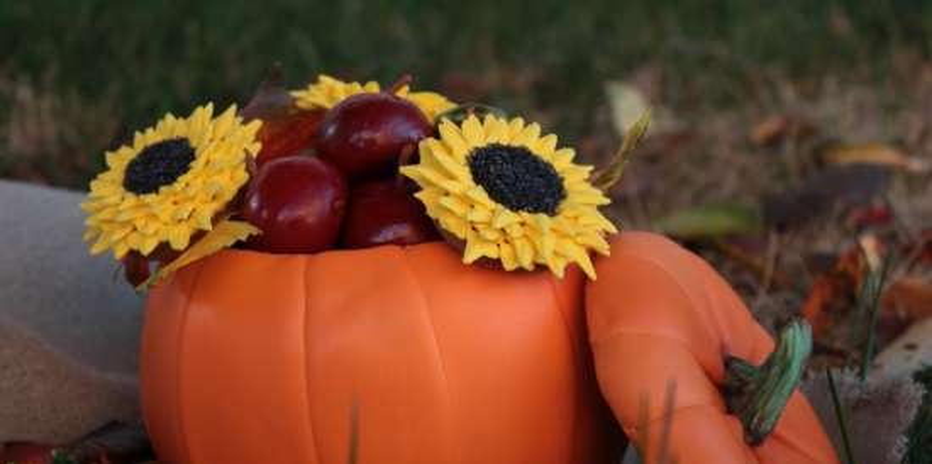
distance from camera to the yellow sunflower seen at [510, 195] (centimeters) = 63.5
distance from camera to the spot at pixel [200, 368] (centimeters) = 65.1
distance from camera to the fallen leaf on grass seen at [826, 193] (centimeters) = 96.1
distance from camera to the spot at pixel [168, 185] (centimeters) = 65.3
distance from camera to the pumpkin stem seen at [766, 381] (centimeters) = 62.9
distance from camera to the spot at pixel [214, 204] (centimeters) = 64.8
